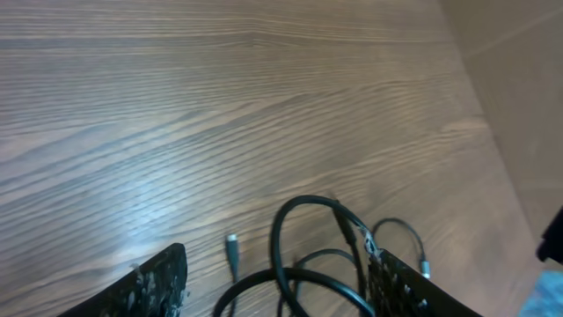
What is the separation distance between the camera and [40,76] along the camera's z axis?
260 mm

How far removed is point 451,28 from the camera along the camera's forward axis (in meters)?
0.78

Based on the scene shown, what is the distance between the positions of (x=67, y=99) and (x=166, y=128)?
0.09 meters

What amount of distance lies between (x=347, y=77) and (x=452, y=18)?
509mm

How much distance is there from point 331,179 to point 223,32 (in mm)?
251

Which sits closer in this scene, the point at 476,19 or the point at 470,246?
the point at 470,246

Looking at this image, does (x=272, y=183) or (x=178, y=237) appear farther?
(x=272, y=183)

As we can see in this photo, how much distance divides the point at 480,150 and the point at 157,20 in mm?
743

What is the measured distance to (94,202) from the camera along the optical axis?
0.850 feet

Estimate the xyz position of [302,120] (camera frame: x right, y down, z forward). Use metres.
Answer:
(0.029, -0.056, 0.414)

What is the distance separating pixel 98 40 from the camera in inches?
11.56

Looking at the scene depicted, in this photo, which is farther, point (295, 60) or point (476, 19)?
point (476, 19)

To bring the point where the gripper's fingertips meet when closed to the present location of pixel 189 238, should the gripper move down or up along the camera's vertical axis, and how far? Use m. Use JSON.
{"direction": "down", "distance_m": 0.048}

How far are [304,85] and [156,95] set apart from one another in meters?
0.21

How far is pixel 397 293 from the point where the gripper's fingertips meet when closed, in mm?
37

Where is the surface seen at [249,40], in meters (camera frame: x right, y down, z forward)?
(-0.046, -0.165, 0.398)

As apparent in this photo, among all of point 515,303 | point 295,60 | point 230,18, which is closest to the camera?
point 230,18

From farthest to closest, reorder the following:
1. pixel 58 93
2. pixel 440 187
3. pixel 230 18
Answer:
1. pixel 440 187
2. pixel 230 18
3. pixel 58 93

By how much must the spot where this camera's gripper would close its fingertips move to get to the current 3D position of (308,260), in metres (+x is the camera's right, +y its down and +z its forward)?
(0.034, 0.095, 0.268)

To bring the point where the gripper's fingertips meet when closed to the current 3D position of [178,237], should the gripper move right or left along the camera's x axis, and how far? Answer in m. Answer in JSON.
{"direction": "left", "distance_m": 0.105}

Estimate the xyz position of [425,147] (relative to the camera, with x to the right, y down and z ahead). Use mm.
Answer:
(285, -23, 567)

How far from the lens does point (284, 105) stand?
1.326 ft

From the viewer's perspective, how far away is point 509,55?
27.21 inches

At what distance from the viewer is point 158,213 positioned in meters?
0.28

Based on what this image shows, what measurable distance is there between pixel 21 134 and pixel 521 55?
932 millimetres

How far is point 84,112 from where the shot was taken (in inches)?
10.70

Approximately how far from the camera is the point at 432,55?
68.2cm
